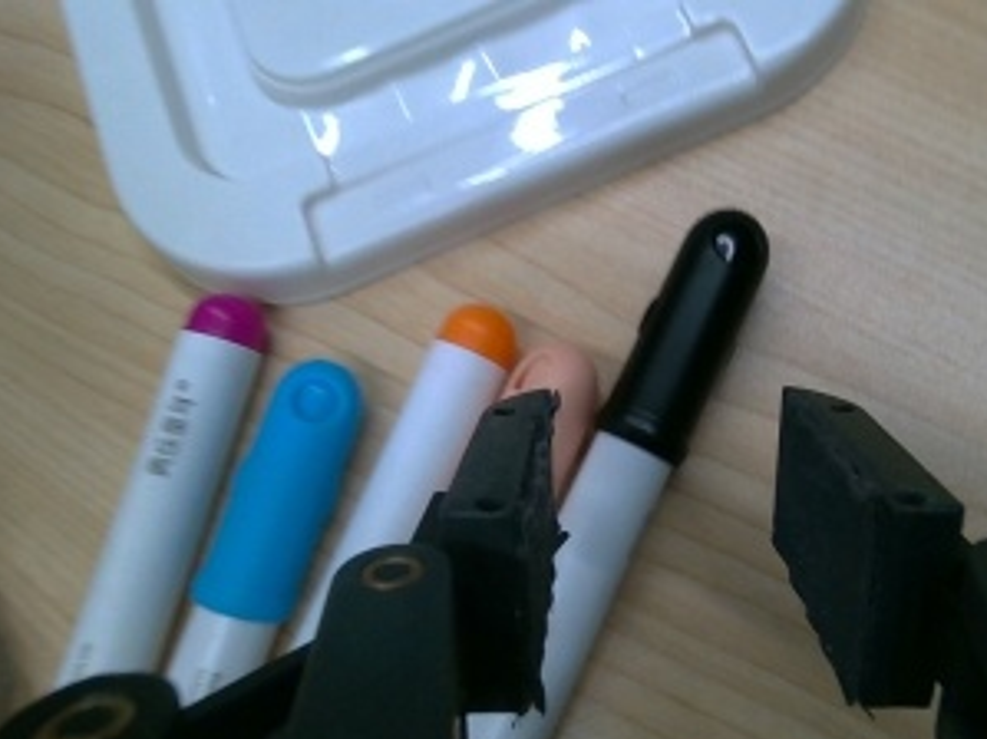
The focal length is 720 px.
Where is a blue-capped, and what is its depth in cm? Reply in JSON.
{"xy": [278, 496], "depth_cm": 12.8}
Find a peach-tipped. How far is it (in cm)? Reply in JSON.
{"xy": [559, 387], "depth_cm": 12.7}
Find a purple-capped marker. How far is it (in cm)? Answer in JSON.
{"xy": [179, 453], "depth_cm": 13.3}
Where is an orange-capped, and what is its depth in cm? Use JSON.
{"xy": [447, 423], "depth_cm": 12.8}
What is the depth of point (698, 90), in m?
0.141
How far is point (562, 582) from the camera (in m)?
0.120
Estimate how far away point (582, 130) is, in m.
0.143
